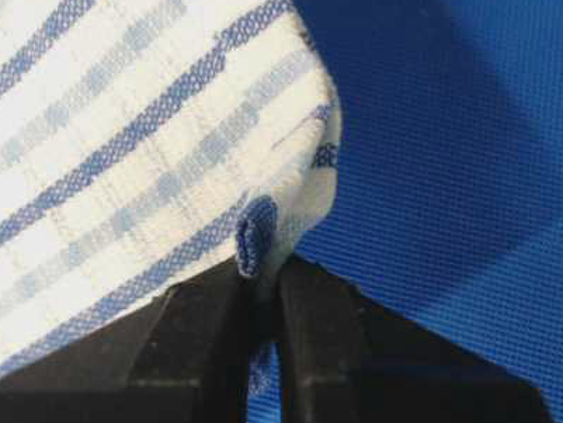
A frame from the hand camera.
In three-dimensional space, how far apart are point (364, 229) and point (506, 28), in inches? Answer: 2.4 inches
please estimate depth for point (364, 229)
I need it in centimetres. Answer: 21.6 centimetres
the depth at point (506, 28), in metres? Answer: 0.224 metres
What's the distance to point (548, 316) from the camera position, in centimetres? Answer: 20.9 centimetres
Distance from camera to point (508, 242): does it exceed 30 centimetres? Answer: No
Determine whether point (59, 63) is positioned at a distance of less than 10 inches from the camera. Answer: Yes
